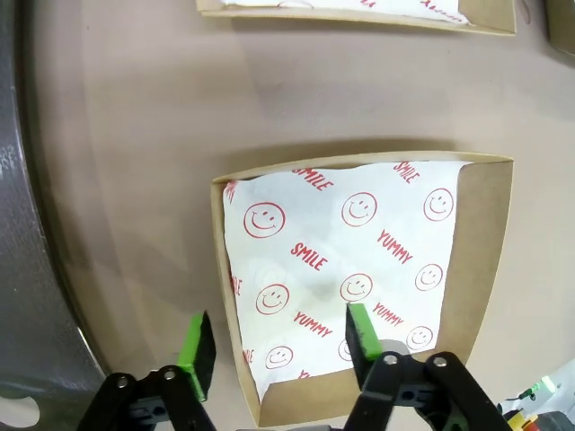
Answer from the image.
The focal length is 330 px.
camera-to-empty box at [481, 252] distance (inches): 5.9
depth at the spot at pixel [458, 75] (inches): 5.3
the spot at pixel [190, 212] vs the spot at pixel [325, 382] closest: spot at pixel [190, 212]
